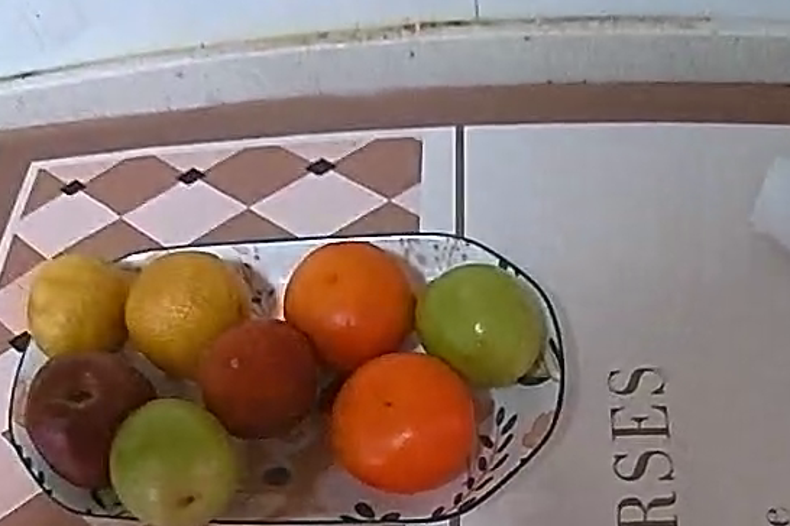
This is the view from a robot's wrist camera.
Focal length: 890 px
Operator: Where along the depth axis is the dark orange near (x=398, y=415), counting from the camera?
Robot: About 14.7 in.
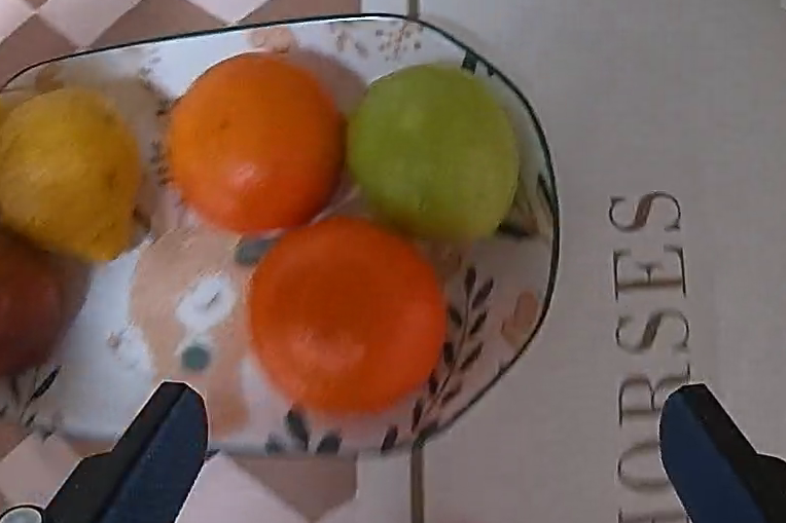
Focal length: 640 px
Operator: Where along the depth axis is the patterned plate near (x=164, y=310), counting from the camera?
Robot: About 9.2 in.
